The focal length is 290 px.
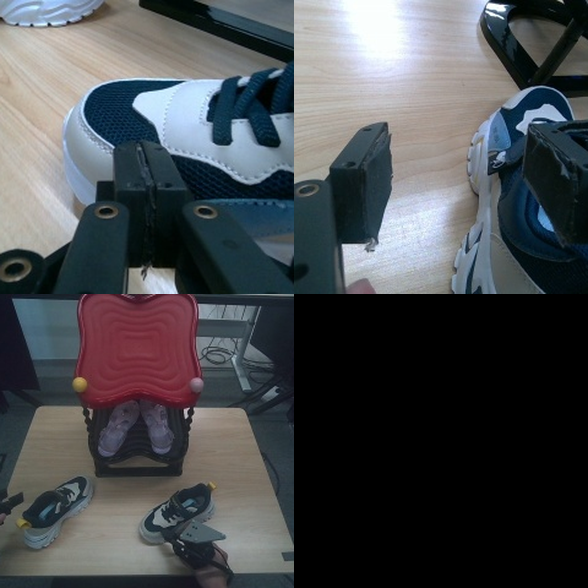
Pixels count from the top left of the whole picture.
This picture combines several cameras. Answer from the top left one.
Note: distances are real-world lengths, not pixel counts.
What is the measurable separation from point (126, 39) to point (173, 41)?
4.3 cm

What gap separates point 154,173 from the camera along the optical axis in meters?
0.084

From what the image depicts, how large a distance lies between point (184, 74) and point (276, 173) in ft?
0.451

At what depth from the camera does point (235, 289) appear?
0.050 metres

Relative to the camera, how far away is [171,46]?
0.867 ft

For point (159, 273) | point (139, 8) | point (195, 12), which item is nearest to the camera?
point (159, 273)

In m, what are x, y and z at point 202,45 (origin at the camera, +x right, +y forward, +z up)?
(0.049, 0.268, 0.092)

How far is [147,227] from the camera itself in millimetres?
78

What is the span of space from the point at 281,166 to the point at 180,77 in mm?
133

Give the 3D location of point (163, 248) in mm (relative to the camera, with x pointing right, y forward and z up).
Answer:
(4, 78, -27)

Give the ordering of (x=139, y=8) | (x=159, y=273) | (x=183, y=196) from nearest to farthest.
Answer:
(x=183, y=196) < (x=159, y=273) < (x=139, y=8)

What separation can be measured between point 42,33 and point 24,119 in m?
0.127

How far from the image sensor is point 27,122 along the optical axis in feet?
0.610

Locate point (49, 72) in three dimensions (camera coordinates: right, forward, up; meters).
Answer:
(-0.080, 0.228, 0.061)

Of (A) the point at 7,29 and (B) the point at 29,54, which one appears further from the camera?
(A) the point at 7,29

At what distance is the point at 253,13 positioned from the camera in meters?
0.319

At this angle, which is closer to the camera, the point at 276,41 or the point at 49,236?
the point at 49,236

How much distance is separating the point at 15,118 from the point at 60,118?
0.103 ft

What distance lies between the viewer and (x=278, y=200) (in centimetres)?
10.0

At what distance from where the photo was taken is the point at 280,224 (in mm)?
97

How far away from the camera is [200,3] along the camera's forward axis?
30.5cm

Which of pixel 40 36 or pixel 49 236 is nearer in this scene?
pixel 49 236
